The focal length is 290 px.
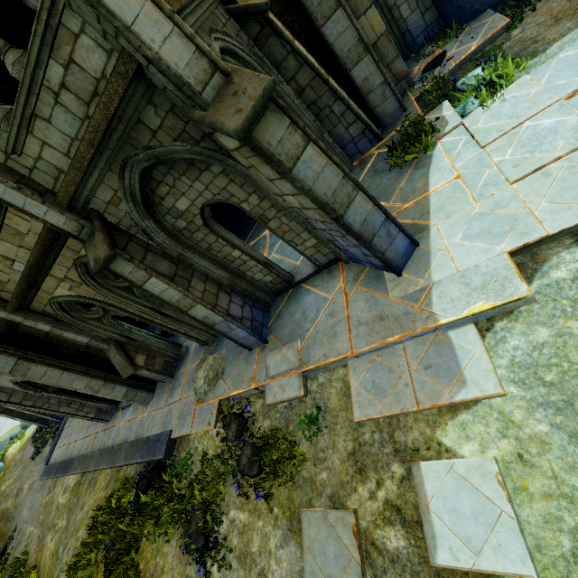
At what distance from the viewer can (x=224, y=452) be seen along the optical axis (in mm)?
6684

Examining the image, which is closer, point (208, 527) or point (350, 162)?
point (208, 527)

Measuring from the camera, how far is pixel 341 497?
4445 mm

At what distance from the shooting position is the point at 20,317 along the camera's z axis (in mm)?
7867

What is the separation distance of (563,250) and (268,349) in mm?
5595

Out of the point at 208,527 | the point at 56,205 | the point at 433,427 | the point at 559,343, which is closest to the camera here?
the point at 559,343

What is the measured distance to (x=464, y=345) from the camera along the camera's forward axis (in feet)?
13.4

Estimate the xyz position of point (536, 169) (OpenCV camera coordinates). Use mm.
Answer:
(3749, -1816, 4387)

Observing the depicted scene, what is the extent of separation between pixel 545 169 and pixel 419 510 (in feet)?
16.7

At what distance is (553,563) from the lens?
109 inches

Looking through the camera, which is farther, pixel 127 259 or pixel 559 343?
pixel 127 259

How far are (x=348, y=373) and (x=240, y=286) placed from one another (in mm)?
3333

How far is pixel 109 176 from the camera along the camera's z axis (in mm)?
4738

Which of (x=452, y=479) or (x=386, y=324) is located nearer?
(x=452, y=479)

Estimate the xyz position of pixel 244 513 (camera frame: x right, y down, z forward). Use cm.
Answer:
(-89, 445, 573)

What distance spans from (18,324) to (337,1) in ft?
39.0

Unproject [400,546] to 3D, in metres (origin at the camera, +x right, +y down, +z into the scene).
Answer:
(1.41, 3.27, 3.67)

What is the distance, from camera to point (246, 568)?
17.2ft

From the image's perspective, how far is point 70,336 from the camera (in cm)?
869

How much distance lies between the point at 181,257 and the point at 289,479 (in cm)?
481

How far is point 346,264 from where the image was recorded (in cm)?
644

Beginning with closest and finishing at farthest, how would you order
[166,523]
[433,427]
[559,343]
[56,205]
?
[559,343] → [433,427] → [56,205] → [166,523]

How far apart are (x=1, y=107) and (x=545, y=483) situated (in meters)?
8.27
